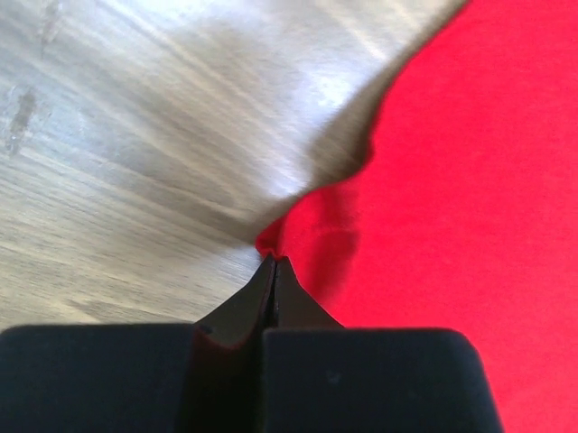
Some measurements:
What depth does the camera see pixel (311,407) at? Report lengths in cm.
Roughly 2.9 cm

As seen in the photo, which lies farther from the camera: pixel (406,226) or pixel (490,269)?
Pixel (490,269)

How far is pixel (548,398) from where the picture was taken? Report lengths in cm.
Roughly 28.2 cm

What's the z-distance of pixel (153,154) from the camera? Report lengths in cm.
Roughly 13.2 cm

